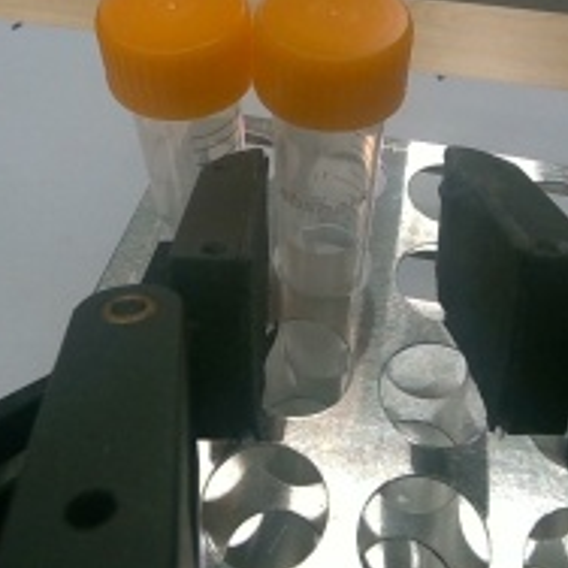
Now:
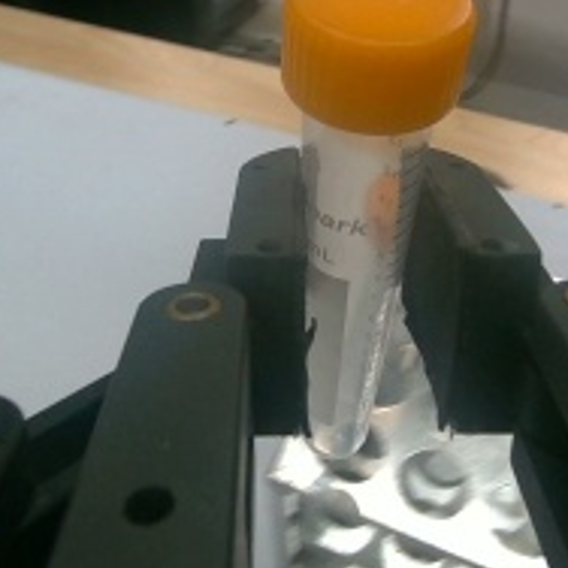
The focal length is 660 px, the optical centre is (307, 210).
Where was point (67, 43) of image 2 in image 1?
out of view
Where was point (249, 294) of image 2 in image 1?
on the gripper
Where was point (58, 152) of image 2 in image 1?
out of view
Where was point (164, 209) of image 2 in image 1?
out of view
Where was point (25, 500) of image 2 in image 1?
on the gripper
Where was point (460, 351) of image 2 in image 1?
on the gripper
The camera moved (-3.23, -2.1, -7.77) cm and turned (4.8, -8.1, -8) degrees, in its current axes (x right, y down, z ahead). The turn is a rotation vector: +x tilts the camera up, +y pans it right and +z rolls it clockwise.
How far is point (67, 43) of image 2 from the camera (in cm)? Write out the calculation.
Match in image 1: out of view, so can't triangulate
Depth ≈ 52.4 cm
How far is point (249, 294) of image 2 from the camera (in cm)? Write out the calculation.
Match in image 1: it moves with the camera, so can't triangulate
Depth ≈ 7.4 cm
